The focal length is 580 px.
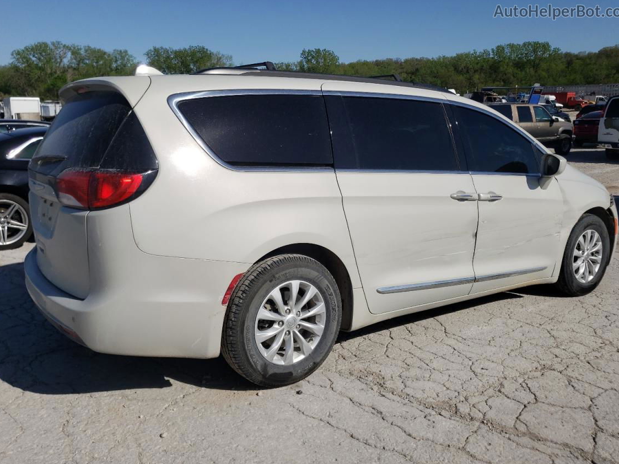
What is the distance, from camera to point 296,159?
3464 mm

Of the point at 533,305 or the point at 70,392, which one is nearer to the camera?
the point at 70,392

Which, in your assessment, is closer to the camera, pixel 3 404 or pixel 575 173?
pixel 3 404

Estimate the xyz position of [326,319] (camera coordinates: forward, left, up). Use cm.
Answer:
(352, -10, -53)

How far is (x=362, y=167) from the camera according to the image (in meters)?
3.72

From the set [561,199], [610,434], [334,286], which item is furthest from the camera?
[561,199]

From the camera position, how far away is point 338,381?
3575mm

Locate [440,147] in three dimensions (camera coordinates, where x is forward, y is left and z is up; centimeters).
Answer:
(419, -95, 61)

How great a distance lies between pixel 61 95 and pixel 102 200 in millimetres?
1303

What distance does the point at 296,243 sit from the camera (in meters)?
3.36

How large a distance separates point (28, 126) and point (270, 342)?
695cm

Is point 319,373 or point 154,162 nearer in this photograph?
point 154,162

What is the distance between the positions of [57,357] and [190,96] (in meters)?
2.01

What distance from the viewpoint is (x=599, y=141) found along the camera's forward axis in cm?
1694

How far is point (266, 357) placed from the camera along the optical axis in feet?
10.9

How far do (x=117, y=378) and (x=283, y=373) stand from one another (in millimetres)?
1058

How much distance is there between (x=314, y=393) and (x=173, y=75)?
6.70 feet

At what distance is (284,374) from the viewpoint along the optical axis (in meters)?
3.40

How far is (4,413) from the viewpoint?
3.19 m

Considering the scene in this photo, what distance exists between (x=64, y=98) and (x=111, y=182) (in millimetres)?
1268

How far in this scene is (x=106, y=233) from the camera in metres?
2.91

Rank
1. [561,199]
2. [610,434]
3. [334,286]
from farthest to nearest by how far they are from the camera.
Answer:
[561,199] > [334,286] > [610,434]

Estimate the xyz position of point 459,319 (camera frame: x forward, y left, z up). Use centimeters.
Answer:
(466, -120, -70)
